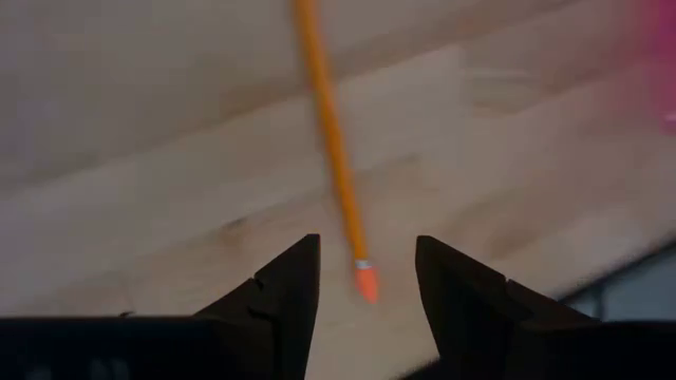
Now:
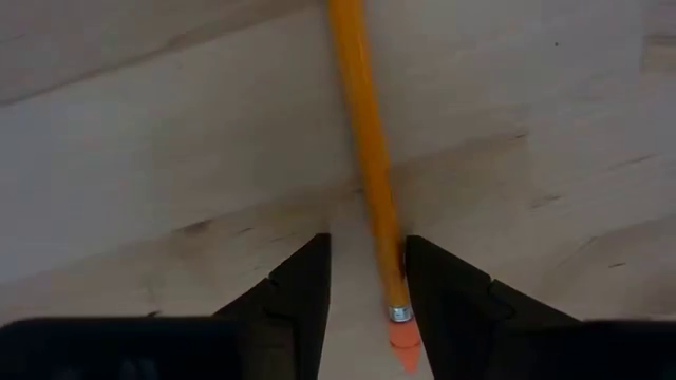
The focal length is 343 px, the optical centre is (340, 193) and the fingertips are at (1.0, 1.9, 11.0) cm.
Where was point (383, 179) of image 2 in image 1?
[346, 183]
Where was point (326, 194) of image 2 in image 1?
[313, 195]
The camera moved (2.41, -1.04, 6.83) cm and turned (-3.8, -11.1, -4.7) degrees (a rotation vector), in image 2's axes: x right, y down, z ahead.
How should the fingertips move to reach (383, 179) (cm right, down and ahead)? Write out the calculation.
In image 1: (346, 183)
Lens distortion: small
Without the rotation = (346, 183) rotated by (3.8, 11.1, 4.7) degrees = (415, 163)
Parallax in x = 415 − 383 = 32 px
Pixels from centre = 415 − 340 = 75 px
Depth = (focal length × move right − pixels from centre × move ahead) ÷ parallax = (343 × 2.41 − 75 × 6.83) ÷ 32 = (826.63 − 512.25) ÷ 32 = 314.38 ÷ 32 = 9.8 cm
Right of the camera = (x − centre x) × depth ÷ focal length = (383 − 340) × 9.8 ÷ 343 = 1.2 cm
Down from the camera = (y − centre y) × depth ÷ focal length = (179 − 193) × 9.8 ÷ 343 = -0.4 cm
From the fingertips = (right, down, depth) − fingertips = (1.2, -0.4, 9.8) − (1.0, 1.9, 11.0) = (0.2, -2.3, -1.2) cm
Would closing now pinch that exact spot? no
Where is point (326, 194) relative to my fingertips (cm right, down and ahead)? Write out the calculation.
In image 1: (313, 195)
Lens distortion: small
Without the rotation = (313, 195) rotated by (3.8, 11.1, 4.7) degrees = (381, 173)
Parallax in x = 381 − 326 = 55 px
Pixels from centre = 381 − 340 = 41 px
Depth = (focal length × move right − pixels from centre × move ahead) ÷ parallax = (343 × 2.41 − 41 × 6.83) ÷ 55 = (826.63 − 280.03) ÷ 55 = 546.6 ÷ 55 = 9.9 cm
Right of the camera = (x − centre x) × depth ÷ focal length = (326 − 340) × 9.9 ÷ 343 = -0.4 cm
Down from the camera = (y − centre y) × depth ÷ focal length = (194 − 193) × 9.9 ÷ 343 = 0.0 cm
From the fingertips = (right, down, depth) − fingertips = (-0.4, 0.0, 9.9) − (1.0, 1.9, 11.0) = (-1.4, -1.9, -1.1) cm
Would closing now pinch that exact spot? no
